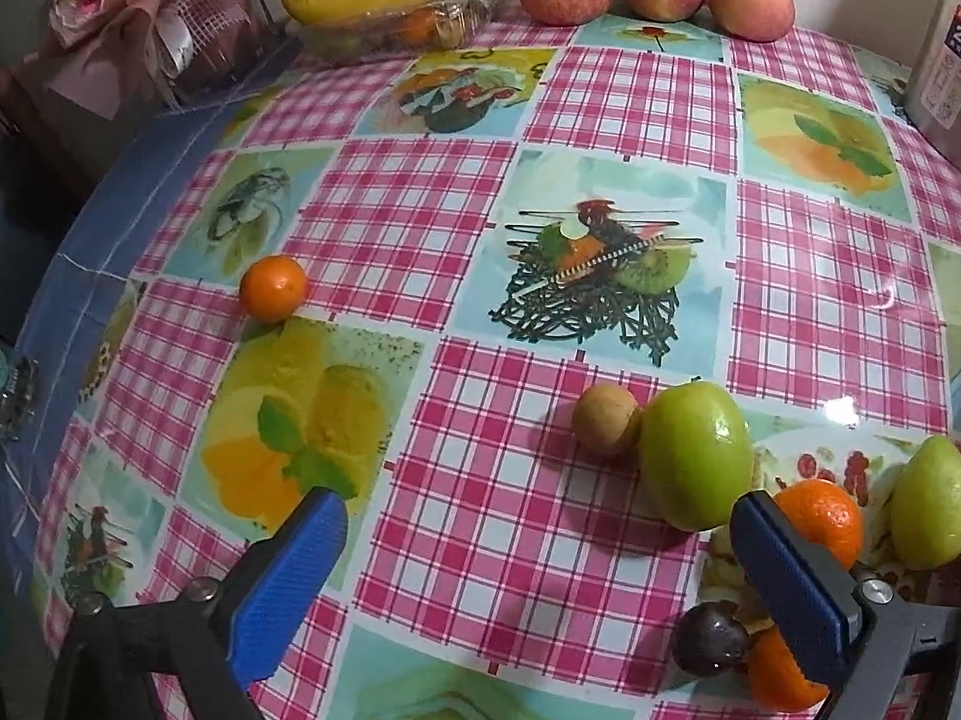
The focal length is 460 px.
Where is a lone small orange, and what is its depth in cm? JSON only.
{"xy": [273, 287], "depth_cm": 19.6}
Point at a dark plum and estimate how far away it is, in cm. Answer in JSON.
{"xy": [708, 640], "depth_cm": 12.3}
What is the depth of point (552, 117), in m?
0.25
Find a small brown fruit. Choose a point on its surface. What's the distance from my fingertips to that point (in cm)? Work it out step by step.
Where the fingertips would meet: pixel (533, 475), depth: about 13.1 cm
Small brown fruit: pixel (604, 418), depth: about 15.7 cm
Forward = object depth - fingertip depth = 15.7 - 13.1 = 2.6 cm
Right of the fingertips: about 2.4 cm
Down from the fingertips: about -1.3 cm
Distance = sqrt(forward^2 + right^2 + down^2) = sqrt(2.6^2 + 2.4^2 + (-1.3)^2) = 3.8 cm
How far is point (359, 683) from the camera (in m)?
0.14
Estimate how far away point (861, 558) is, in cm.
14.0
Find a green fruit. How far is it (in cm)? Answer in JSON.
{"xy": [694, 454], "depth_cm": 13.4}
